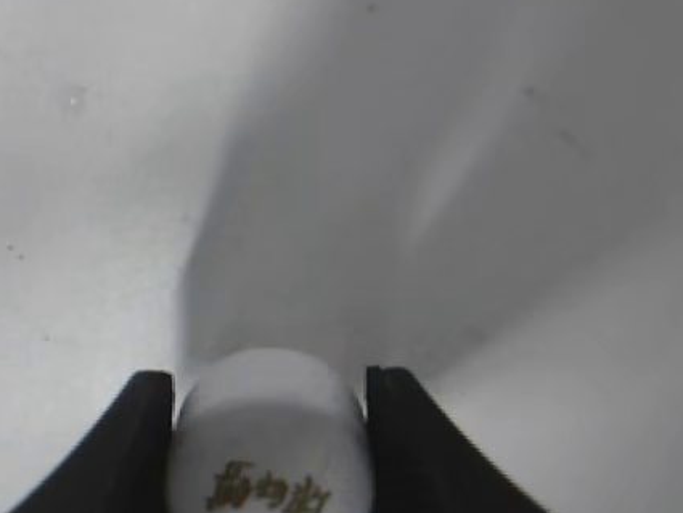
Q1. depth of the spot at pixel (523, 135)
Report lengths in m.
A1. 0.113

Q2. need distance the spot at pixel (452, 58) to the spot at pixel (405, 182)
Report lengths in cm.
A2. 1.8

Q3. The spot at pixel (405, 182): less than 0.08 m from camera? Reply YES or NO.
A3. NO.

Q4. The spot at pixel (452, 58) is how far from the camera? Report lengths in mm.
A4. 109

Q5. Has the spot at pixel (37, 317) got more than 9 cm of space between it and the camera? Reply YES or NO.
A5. YES.

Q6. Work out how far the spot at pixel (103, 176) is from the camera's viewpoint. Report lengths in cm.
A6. 11.6

